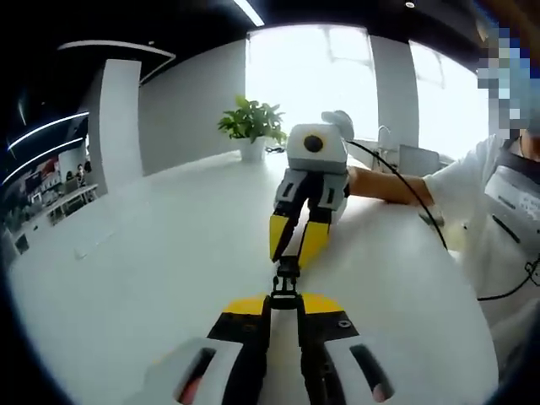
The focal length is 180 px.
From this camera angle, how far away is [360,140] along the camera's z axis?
6.050ft

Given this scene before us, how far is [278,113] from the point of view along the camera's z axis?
851mm

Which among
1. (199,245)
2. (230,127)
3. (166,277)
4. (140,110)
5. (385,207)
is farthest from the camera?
(140,110)

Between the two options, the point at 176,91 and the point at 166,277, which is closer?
the point at 166,277

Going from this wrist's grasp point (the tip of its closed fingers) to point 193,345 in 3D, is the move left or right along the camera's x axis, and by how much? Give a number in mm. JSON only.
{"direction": "left", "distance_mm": 30}

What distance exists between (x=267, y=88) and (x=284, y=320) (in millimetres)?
2501

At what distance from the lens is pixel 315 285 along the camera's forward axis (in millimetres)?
162

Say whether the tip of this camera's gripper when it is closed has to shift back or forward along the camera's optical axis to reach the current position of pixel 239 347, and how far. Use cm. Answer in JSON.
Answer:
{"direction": "back", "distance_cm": 7.0}

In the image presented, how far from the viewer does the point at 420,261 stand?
169mm

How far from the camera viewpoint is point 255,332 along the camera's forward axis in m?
0.07

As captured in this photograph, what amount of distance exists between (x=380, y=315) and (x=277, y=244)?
123 mm

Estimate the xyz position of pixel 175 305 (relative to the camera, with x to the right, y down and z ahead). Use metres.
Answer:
(-0.098, 0.088, 0.134)

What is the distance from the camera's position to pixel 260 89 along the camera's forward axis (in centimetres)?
195.7

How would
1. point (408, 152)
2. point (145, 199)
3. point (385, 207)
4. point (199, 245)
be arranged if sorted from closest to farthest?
1. point (199, 245)
2. point (385, 207)
3. point (145, 199)
4. point (408, 152)

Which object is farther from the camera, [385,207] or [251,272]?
[385,207]

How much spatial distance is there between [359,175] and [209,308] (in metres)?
0.30

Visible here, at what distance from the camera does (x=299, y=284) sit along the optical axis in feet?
0.54

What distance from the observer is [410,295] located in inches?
5.09

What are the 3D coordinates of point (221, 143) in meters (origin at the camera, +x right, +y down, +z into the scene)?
(-0.809, -0.998, 2.320)

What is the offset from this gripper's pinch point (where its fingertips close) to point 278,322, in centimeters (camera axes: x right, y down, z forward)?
(0.2, 3.8, 0.1)

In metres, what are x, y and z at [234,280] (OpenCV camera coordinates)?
(-0.044, 0.069, 0.171)

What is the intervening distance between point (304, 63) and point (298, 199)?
2389 millimetres

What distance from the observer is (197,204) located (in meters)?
0.37

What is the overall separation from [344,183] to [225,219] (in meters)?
0.20

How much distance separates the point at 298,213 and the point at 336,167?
7.7cm

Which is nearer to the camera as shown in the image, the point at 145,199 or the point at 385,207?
the point at 385,207

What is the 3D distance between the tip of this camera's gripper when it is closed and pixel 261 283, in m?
0.05
